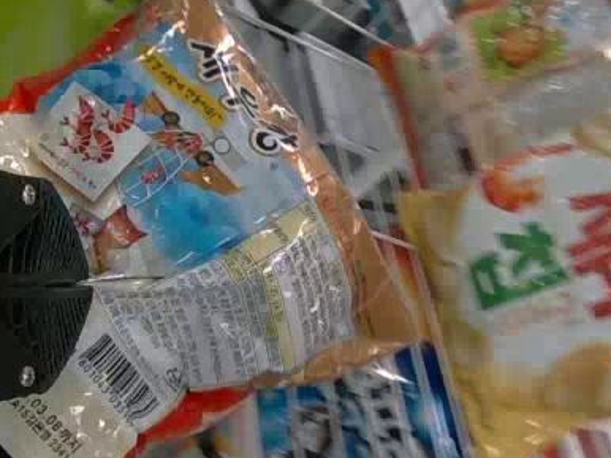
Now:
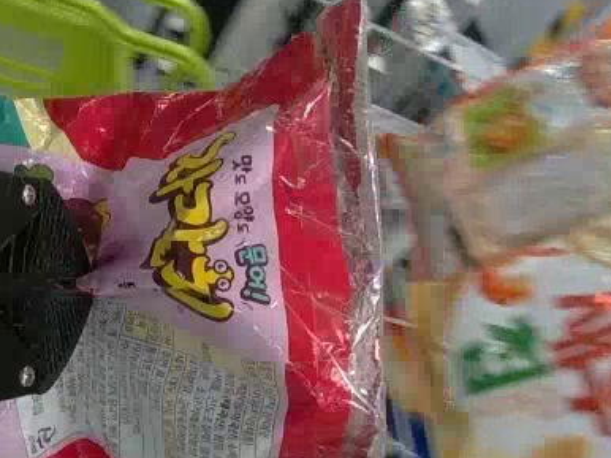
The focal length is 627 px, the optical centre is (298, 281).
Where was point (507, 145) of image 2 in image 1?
[523, 60]
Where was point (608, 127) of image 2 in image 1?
out of view
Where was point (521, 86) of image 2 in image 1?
out of view
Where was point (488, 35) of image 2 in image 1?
out of view
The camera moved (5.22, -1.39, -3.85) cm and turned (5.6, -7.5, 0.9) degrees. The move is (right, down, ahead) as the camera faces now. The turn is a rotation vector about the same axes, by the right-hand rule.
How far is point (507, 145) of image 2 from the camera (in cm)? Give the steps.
Same point in image 1: (523, 60)
Lens distortion: small
Corrected for the turn = (523, 60) rotated by (-5.6, 7.5, -0.9) degrees = (609, 112)
Disparity in x = 609 - 507 = 102 px
Pixels from centre = 609 - 298 = 311 px
Depth = (focal length * move right - pixels from centre * move ahead) / disparity = (627 * 5.22 - 311 * (-3.85)) / 102 = (3272.94 - (-1197.35)) / 102 = 4470.29 / 102 = 43.8 cm
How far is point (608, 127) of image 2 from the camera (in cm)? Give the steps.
Same point in image 1: out of view, so can't triangulate
Estimated depth ~ 40.0 cm
